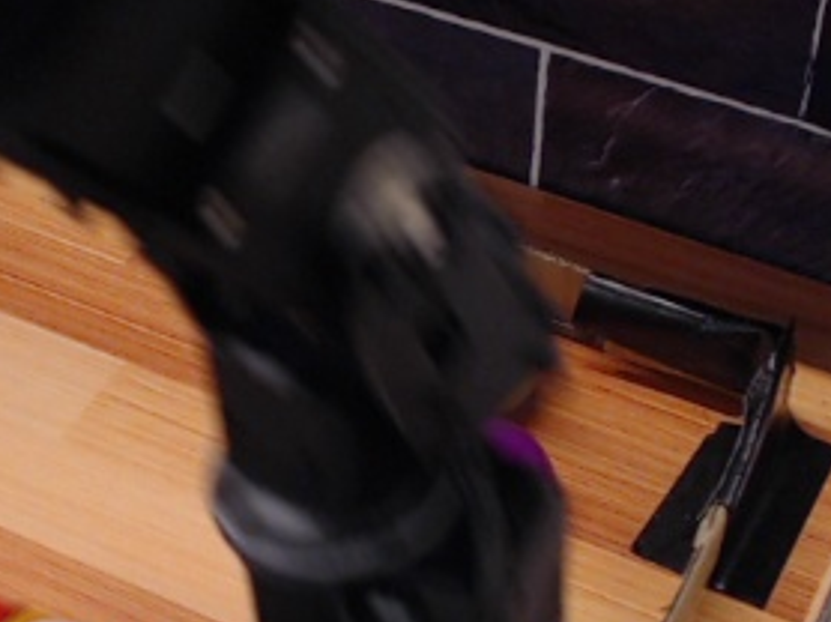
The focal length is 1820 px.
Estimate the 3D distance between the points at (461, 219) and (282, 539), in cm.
6.6
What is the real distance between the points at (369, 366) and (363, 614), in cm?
6.1
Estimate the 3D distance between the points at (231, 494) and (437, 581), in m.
0.04
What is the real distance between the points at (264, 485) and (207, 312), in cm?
3.2
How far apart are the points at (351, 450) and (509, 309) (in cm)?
3.0
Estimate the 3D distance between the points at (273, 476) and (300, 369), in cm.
2.8
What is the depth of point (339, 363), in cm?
25.7
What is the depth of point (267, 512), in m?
0.28
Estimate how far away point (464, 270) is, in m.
0.24
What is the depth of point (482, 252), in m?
0.25
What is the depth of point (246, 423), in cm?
27.4
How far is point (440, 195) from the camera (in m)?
0.23
